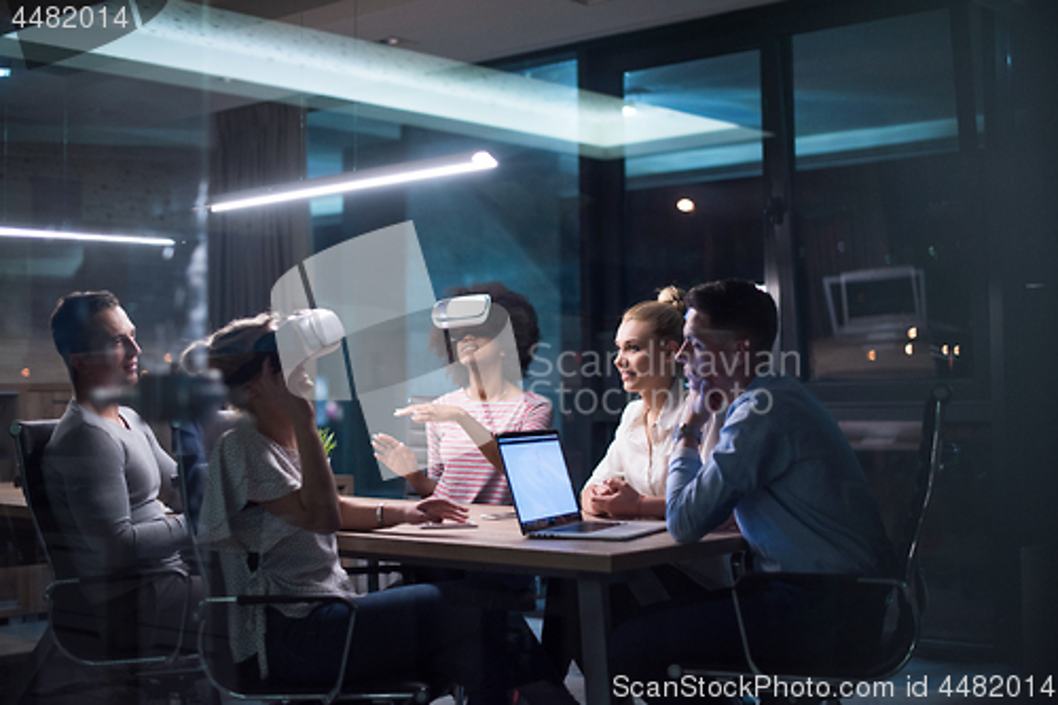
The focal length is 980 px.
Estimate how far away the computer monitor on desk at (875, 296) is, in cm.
373.0
